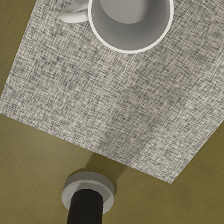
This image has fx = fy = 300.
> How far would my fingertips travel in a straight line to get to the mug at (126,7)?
The mug at (126,7) sits 316 millimeters from the gripper's fingertips.
